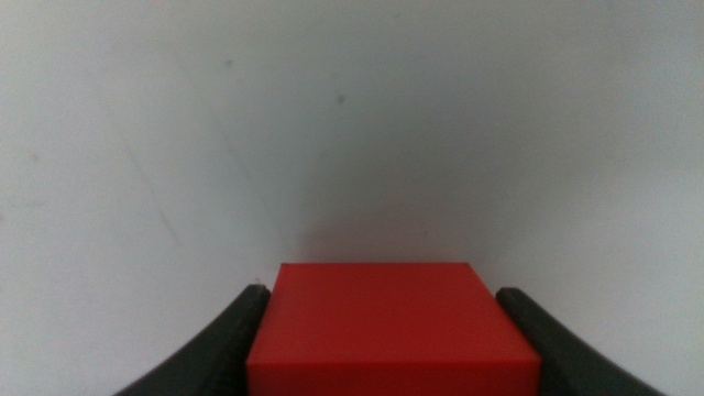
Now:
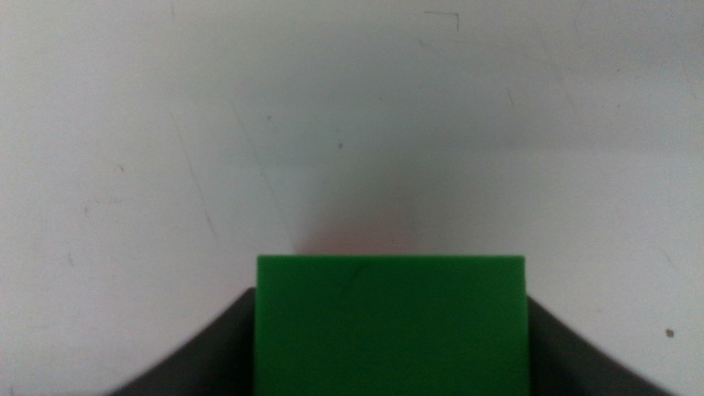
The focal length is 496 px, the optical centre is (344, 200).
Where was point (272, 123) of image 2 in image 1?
[240, 70]
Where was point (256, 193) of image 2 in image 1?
[228, 177]
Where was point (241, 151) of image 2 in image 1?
[199, 117]
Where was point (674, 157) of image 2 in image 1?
out of view
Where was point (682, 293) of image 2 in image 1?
out of view
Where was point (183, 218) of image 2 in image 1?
[131, 220]
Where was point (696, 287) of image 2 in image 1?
out of view
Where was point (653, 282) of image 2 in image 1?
out of view
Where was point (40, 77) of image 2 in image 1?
out of view
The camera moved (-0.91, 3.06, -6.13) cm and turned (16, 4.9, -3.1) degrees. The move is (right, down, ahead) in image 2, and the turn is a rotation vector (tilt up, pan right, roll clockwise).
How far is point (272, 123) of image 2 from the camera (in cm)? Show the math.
Same point in image 1: (240, 70)
Lens distortion: small
Without the rotation = (240, 70) rotated by (-16, -4.9, 3.1) degrees = (202, 204)
Disparity in y = 204 - 123 = 81 px
Pixels from centre = 204 - 200 = 4 px
Depth = (focal length · move down - pixels from centre · move ahead) / disparity = (496 · 3.06 - 4 · (-6.13)) / 81 = (1517.76 - (-24.52)) / 81 = 1542.28 / 81 = 19.0 cm
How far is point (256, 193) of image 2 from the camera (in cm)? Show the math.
Same point in image 1: (228, 177)
Lens distortion: small
Without the rotation = (228, 177) rotated by (-16, -4.9, 3.1) degrees = (176, 311)
Disparity in y = 311 - 193 = 118 px
Pixels from centre = 311 - 200 = 111 px
Depth = (focal length · move down - pixels from centre · move ahead) / disparity = (496 · 3.06 - 111 · (-6.13)) / 118 = (1517.76 - (-680.43)) / 118 = 2198.19 / 118 = 18.6 cm
